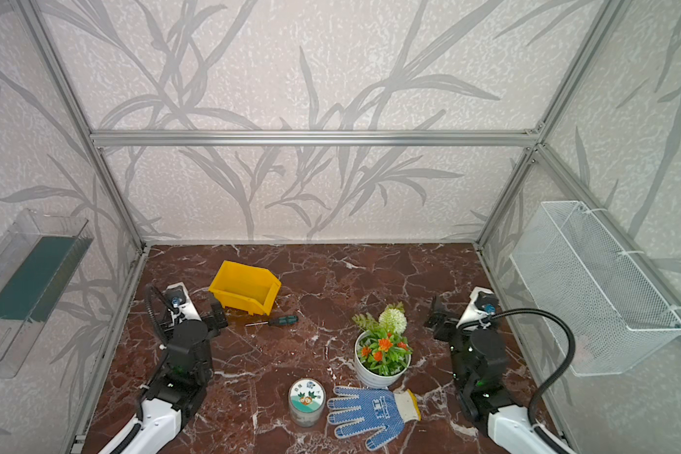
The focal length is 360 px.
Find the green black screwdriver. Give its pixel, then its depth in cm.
(284, 321), 101.6 cm
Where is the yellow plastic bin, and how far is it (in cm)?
(252, 289), 106.8 cm
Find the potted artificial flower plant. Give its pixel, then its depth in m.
(383, 356), 0.775 m
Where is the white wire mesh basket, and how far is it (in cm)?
(613, 319), 62.7 cm
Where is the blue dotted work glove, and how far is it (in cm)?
(365, 411), 87.4 cm
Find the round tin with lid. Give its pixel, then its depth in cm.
(307, 396), 81.1 cm
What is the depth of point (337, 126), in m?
0.962
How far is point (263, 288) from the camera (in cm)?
106.1
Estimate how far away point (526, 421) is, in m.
0.561
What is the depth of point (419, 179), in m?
1.094
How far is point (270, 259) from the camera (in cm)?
119.9
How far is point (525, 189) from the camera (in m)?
1.066
